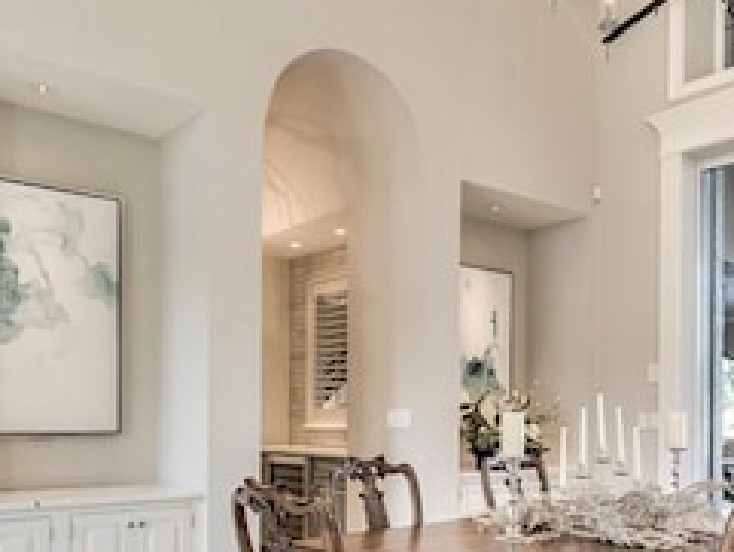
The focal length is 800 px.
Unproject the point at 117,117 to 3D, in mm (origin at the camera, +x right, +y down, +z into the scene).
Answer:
(-1251, -749, 4154)

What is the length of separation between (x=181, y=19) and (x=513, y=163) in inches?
95.5

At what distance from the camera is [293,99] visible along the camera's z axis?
5450mm

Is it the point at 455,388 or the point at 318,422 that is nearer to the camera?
the point at 455,388

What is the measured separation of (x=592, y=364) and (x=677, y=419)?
10.7ft

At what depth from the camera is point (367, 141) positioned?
5.25 m

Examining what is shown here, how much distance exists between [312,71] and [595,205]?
244cm

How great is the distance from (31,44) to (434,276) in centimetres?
244

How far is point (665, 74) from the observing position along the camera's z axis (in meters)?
5.93

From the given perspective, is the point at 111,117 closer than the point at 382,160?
Yes

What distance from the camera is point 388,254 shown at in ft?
16.5

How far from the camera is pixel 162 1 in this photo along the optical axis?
13.1 feet

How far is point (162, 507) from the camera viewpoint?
3.67 metres

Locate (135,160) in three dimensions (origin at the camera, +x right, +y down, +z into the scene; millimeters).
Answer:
(-1231, -572, 4371)

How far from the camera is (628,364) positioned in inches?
228

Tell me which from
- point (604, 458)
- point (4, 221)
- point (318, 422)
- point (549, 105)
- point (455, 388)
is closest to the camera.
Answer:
point (604, 458)

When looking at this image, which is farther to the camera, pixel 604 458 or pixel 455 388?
pixel 455 388

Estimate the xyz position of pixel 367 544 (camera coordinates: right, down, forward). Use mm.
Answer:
(-1, 871, 2474)

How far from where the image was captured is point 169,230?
4.31 metres

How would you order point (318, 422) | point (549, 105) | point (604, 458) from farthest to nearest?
point (318, 422)
point (549, 105)
point (604, 458)

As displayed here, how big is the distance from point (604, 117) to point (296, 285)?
9.85 feet

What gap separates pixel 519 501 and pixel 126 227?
2.58m

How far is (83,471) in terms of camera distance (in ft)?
12.9
